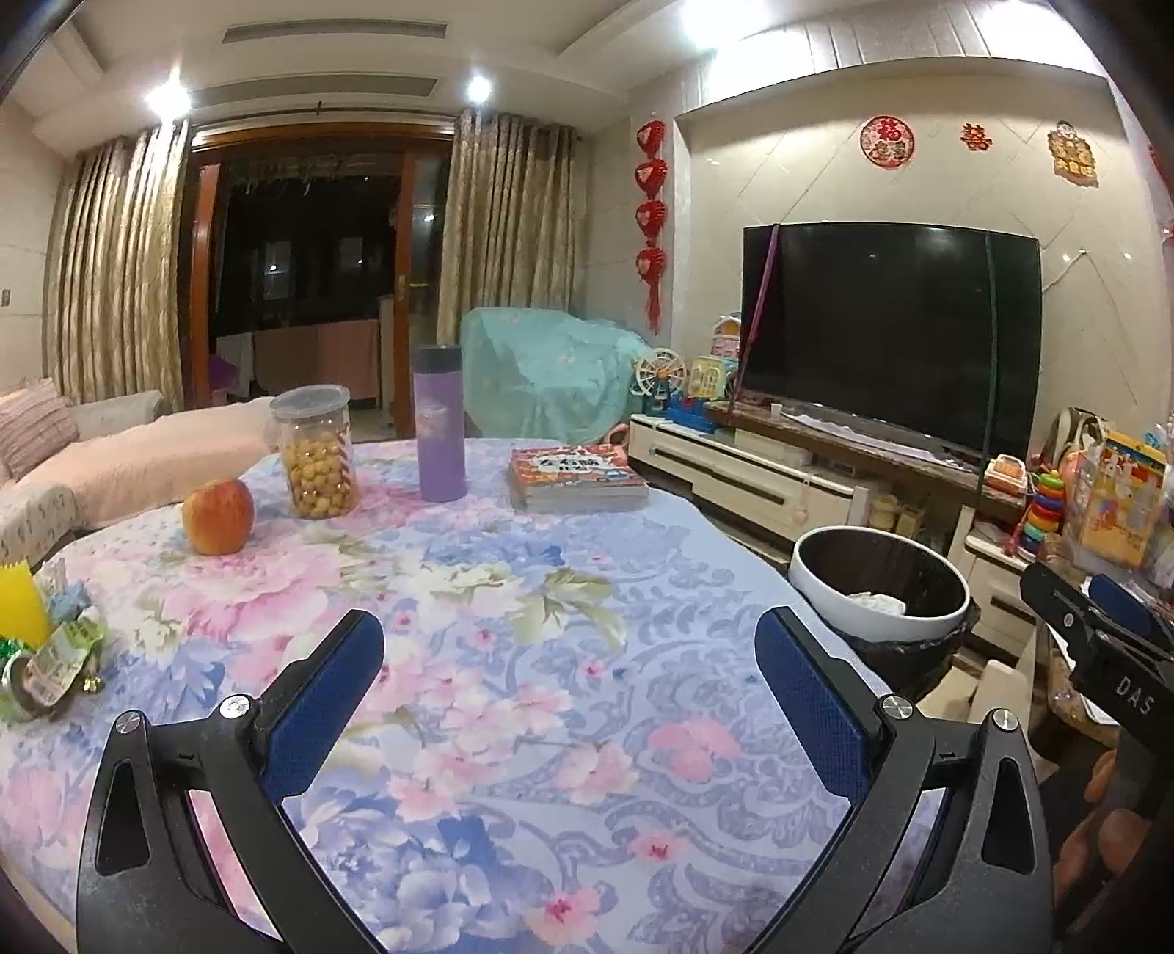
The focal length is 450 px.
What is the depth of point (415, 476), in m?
0.634
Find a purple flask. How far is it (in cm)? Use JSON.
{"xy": [438, 385], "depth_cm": 51.2}
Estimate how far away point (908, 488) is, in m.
1.086
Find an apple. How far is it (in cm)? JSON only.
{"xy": [218, 514], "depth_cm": 36.4}
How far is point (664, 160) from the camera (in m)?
1.908
